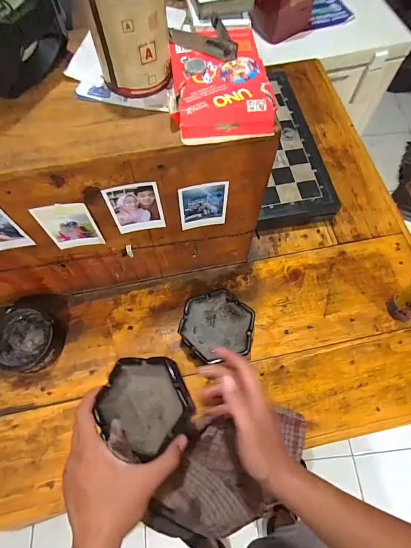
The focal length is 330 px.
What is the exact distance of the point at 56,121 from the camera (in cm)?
32.9

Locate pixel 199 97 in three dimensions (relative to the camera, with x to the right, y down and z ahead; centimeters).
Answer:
(-0.6, -17.0, 31.9)

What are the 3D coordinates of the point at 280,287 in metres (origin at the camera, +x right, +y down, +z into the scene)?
(0.132, 0.025, 0.584)

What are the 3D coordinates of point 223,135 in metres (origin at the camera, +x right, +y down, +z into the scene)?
(0.017, -0.136, 0.323)

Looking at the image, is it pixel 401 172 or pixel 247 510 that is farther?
pixel 401 172

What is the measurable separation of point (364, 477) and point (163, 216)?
53.06 inches

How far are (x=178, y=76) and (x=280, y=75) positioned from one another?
50.9 cm

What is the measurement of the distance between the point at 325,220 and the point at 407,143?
166.6 cm

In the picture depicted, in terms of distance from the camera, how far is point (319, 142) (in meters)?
0.708

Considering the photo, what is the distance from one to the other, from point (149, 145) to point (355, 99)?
39.10 inches

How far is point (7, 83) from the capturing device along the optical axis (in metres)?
0.317

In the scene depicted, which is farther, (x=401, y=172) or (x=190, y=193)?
(x=401, y=172)

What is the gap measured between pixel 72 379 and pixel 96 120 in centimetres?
39.0

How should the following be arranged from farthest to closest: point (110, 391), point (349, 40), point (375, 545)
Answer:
point (349, 40) → point (110, 391) → point (375, 545)

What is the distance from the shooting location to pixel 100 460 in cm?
34.5

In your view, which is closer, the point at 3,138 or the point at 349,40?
the point at 3,138

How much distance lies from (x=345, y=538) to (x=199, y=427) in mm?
214

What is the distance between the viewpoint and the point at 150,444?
39.5 centimetres

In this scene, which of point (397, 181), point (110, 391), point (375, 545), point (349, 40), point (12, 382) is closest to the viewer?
point (375, 545)

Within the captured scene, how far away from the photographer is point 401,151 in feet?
6.026

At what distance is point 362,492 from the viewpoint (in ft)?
4.012

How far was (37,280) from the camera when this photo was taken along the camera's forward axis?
0.503 metres

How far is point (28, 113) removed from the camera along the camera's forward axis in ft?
1.090
